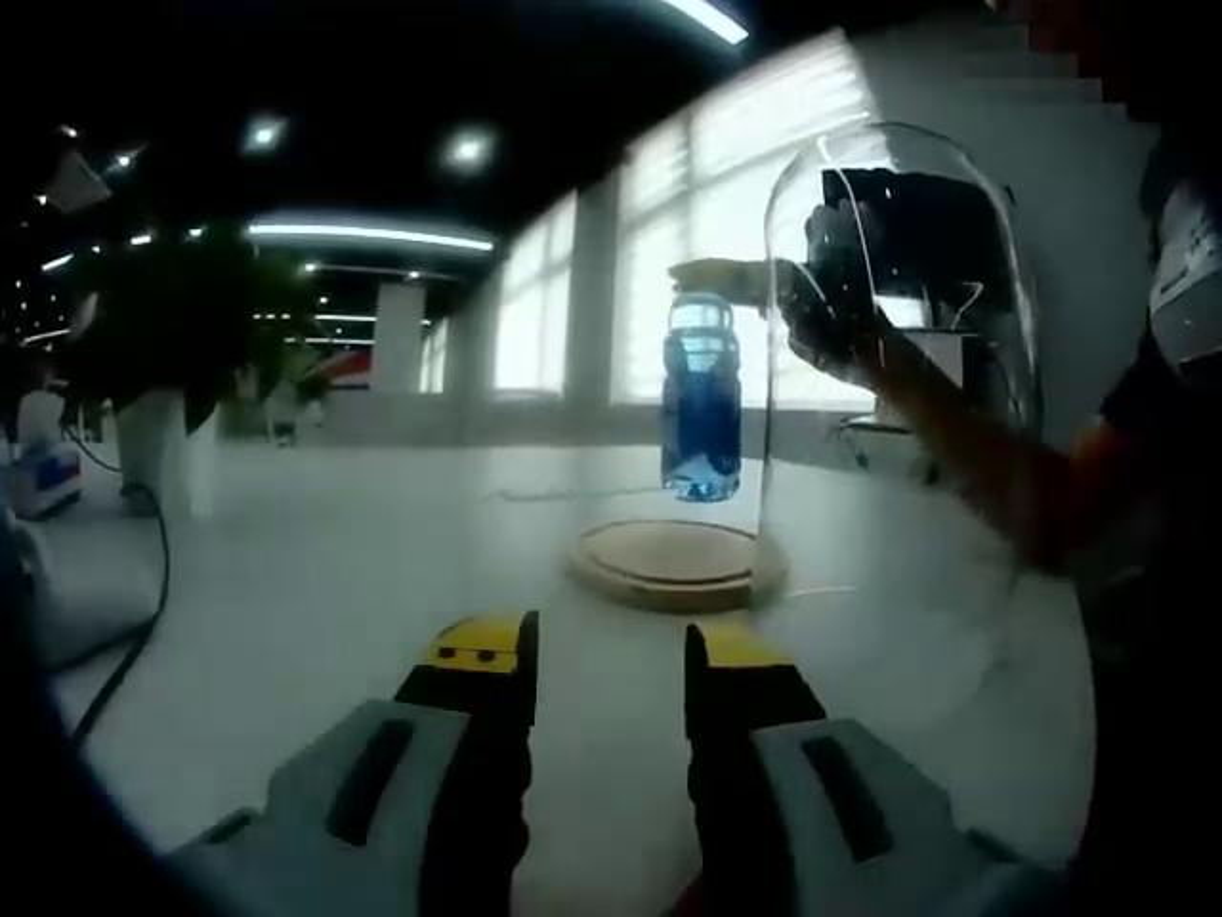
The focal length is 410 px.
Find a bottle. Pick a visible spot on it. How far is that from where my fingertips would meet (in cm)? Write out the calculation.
Where the fingertips would meet: at (613, 599), depth ≈ 12.4 cm
Bottle: at (701, 392), depth ≈ 31.8 cm
Ahead = object depth − fingertip depth = 31.8 − 12.4 = 19.4 cm
Right of the fingertips ≈ 6.7 cm
Down from the fingertips ≈ -9.1 cm
Distance = √(ahead² + right² + down²) = √(19.4² + 6.7² + (-9.1)²) = 22.5 cm
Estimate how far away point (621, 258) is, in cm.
257.6
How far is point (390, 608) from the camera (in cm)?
19.9
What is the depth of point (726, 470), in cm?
32.8
